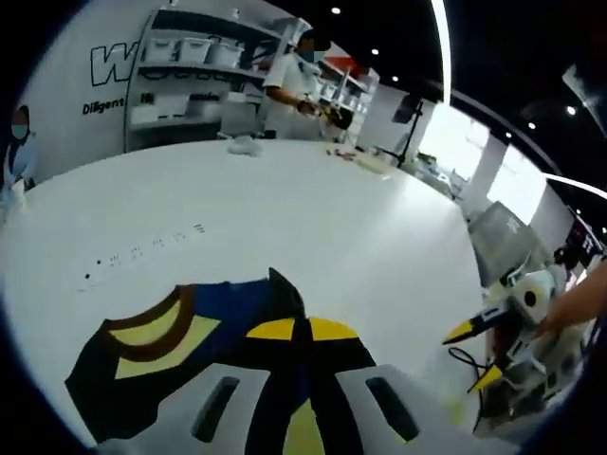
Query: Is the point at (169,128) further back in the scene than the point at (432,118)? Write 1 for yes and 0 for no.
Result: 0
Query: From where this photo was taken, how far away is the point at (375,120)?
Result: Somewhere near 4.49 metres.
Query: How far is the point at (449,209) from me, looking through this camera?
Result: Its depth is about 1.04 metres.
